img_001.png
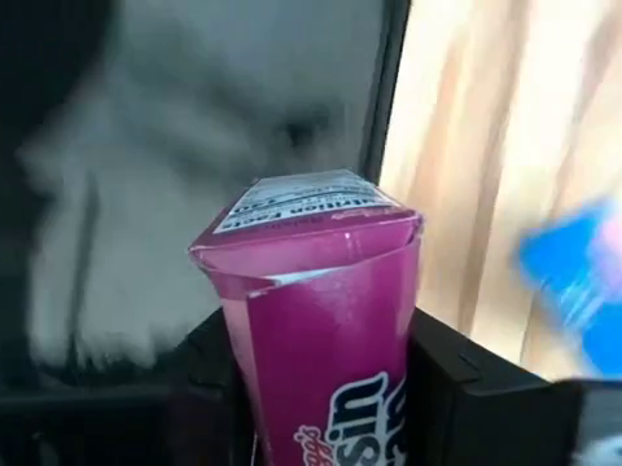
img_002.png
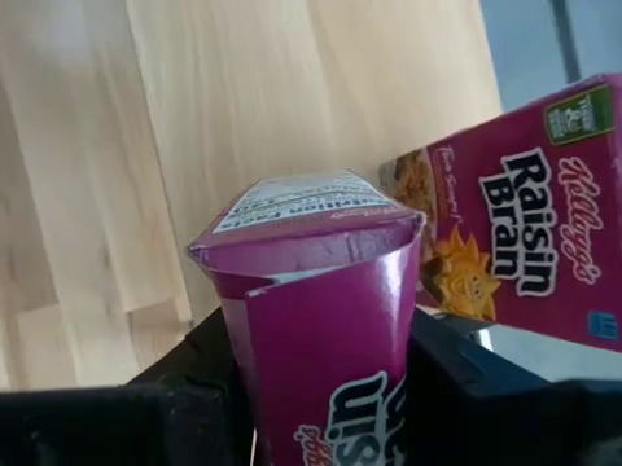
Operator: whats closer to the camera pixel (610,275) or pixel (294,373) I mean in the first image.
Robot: Pixel (294,373).
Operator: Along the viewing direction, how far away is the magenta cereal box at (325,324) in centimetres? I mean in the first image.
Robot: The depth is 6.1 cm.
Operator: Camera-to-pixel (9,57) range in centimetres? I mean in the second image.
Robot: Roughly 29.2 cm from the viewpoint.
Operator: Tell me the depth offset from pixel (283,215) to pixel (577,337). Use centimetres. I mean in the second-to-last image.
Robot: It's 24.2 cm farther away.
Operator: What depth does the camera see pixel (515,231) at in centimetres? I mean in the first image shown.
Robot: It's 33.5 cm away.
